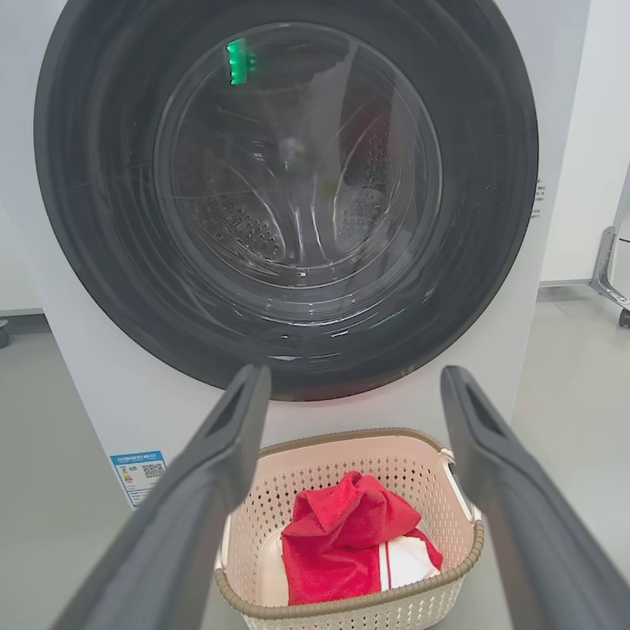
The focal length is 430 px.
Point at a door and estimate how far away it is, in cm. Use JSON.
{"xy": [293, 202], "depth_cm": 47.2}
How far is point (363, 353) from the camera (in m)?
0.471
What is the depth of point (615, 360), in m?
0.948
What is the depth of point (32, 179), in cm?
37.8
